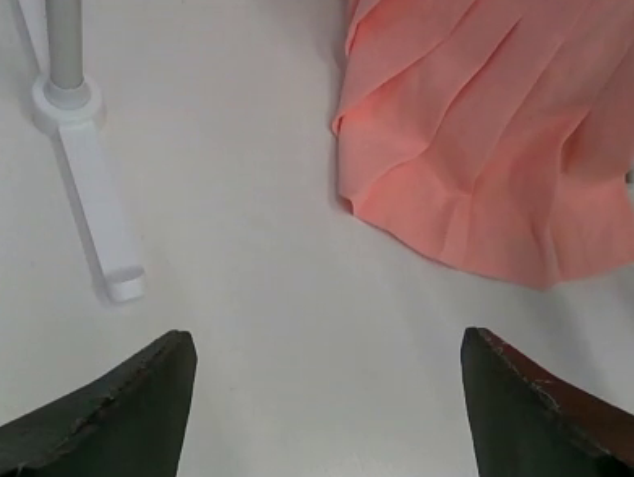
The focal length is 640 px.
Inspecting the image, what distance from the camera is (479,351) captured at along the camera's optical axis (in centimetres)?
13.6

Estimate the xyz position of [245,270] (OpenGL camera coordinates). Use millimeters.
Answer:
(-58, -26, -517)

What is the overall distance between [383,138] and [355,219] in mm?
88

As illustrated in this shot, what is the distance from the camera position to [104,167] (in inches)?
20.19

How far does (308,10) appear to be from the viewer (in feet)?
2.206

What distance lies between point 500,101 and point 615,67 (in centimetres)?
9.1

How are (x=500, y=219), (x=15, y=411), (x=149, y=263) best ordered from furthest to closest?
1. (x=500, y=219)
2. (x=149, y=263)
3. (x=15, y=411)

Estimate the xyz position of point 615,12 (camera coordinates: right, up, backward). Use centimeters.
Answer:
(21.4, 16.2, -45.4)

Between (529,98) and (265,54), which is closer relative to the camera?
(529,98)

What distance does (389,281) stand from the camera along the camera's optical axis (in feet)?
1.782

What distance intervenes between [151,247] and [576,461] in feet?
1.507

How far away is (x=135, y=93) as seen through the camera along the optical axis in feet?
1.883

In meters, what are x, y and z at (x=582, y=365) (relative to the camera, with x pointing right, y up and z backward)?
(0.237, -0.114, -0.552)

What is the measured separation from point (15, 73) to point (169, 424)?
20.19 inches

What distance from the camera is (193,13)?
63.2cm

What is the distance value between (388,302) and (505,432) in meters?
0.420

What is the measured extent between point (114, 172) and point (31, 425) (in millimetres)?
468

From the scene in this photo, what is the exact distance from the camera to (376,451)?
47.1cm

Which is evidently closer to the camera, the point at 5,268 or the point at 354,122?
the point at 5,268

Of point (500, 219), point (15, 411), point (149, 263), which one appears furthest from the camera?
point (500, 219)

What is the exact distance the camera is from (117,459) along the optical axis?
98mm

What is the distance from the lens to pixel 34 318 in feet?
1.503
